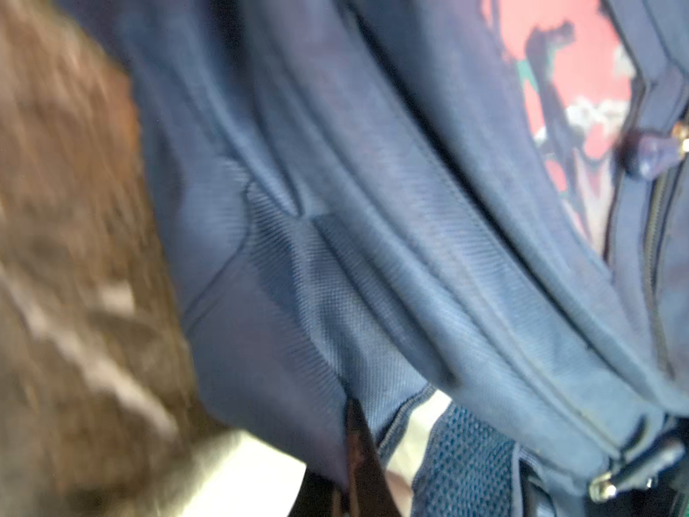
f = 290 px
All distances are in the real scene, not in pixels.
* **dist pixel (x=387, y=502) to pixel (x=90, y=108):** 11.8 centimeters
* **sensor-to-pixel (x=90, y=108) distance:** 7.9 centimeters
* **pixel (x=72, y=291) depth:** 7.7 centimeters
* **pixel (x=387, y=502) range from camera:** 6.1 centimeters
